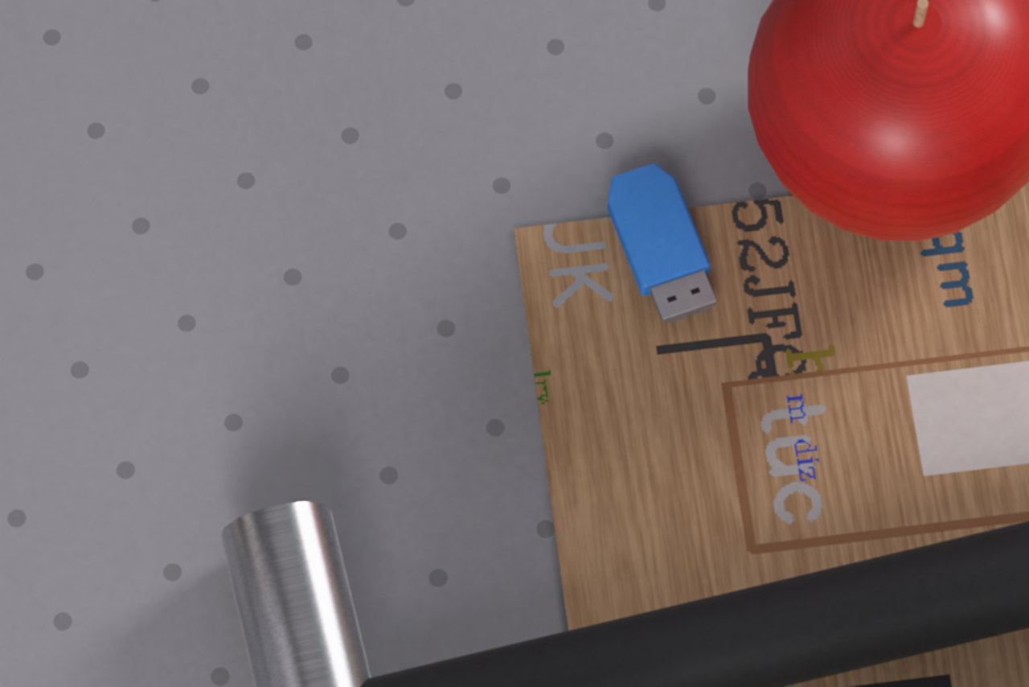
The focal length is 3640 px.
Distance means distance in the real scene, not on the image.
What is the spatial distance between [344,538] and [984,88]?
187 mm

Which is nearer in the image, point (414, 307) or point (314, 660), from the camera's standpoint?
point (314, 660)

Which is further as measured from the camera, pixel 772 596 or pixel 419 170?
pixel 419 170

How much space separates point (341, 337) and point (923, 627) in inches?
6.34

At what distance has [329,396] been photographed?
0.891m

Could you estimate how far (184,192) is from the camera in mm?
910

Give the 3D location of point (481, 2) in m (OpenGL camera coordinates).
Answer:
(-0.009, 0.087, -0.928)

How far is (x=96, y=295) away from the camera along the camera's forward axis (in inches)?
35.45

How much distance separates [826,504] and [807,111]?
97 mm

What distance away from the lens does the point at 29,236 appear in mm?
906

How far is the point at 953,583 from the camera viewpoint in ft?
2.781

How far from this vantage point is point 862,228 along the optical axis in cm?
87.2

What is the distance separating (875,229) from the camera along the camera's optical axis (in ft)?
2.856

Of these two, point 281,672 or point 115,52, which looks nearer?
point 281,672

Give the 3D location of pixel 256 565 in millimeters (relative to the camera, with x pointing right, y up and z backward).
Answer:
(-60, -52, -850)

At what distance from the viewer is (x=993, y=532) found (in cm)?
85.7

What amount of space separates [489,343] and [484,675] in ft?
0.309
